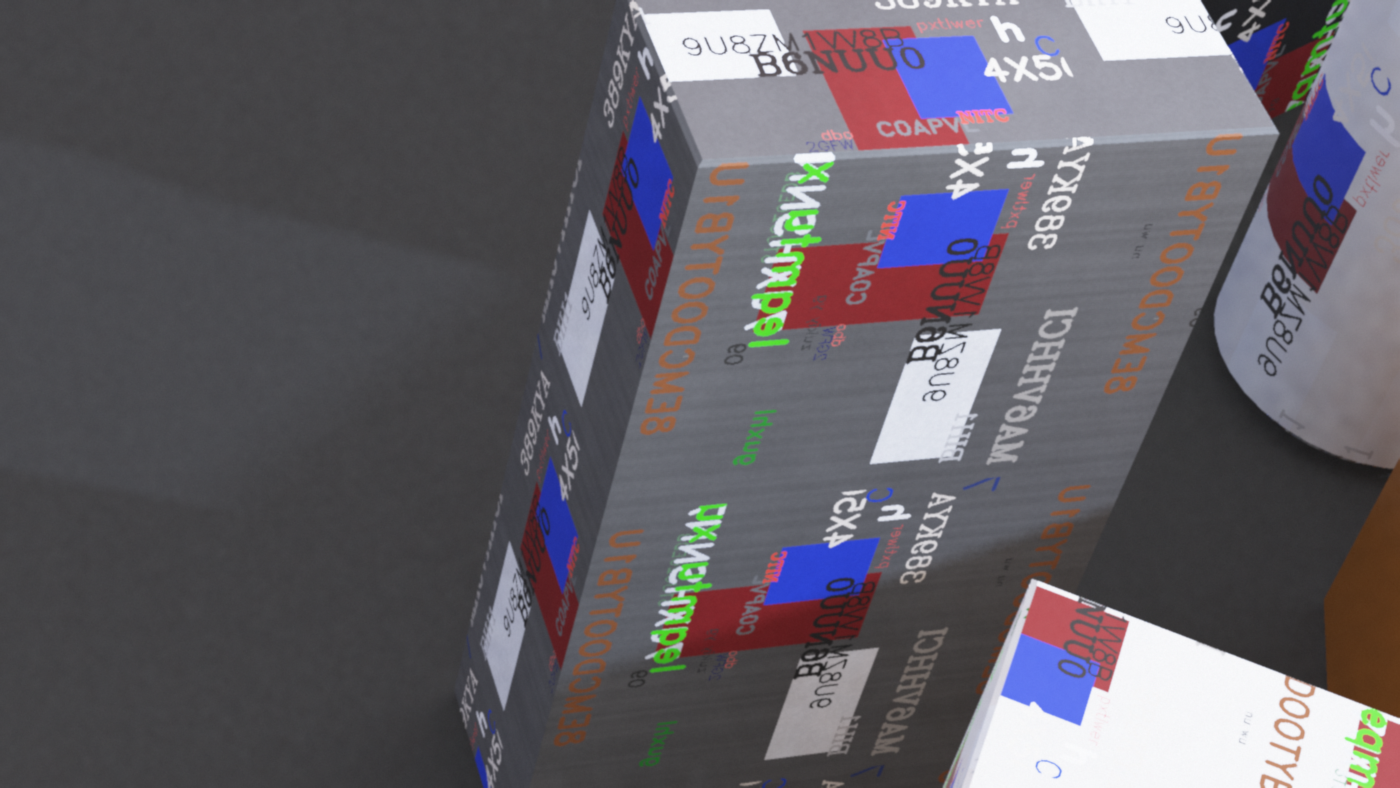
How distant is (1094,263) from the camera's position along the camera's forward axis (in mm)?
481

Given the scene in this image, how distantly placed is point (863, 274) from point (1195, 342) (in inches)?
9.50

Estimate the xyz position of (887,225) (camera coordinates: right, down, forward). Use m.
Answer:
(0.027, -0.025, 0.461)

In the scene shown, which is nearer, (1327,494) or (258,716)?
(258,716)

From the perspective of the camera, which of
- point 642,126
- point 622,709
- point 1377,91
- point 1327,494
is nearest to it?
point 642,126

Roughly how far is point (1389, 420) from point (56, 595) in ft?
0.905

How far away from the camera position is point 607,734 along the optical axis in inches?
21.17

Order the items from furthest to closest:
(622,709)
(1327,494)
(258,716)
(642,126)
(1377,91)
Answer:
(1327,494) > (1377,91) > (258,716) > (622,709) > (642,126)

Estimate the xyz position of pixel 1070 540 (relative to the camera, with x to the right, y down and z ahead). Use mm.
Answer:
(63, 25, 535)

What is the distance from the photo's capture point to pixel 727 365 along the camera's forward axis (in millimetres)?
474

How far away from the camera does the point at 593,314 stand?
489mm

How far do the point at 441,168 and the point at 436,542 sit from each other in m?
0.107

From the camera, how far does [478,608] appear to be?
56.4 centimetres

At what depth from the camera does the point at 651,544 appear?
1.645ft

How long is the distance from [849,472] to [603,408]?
0.043m

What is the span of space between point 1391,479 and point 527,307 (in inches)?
7.08

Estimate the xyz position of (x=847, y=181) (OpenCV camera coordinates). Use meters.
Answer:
(0.021, -0.030, 0.451)

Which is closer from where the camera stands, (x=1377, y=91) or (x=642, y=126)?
(x=642, y=126)

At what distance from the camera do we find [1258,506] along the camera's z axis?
662 mm

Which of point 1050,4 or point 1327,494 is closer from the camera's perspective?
point 1050,4

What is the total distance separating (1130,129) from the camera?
0.464m

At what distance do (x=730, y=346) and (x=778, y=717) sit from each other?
10.2 cm

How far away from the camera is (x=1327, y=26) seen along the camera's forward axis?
2.420ft
